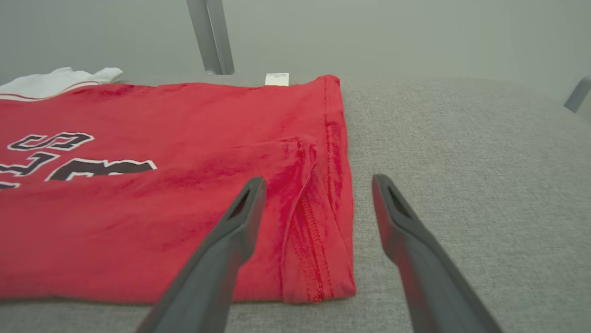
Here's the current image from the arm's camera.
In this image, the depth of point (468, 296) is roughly 5.9 centimetres.
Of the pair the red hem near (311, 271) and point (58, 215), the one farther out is point (58, 215).
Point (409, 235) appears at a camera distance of 7.7 centimetres.
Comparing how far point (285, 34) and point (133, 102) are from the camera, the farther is point (285, 34).
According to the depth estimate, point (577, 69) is 63.5 centimetres from the camera.
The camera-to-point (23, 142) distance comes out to 23.4 centimetres.
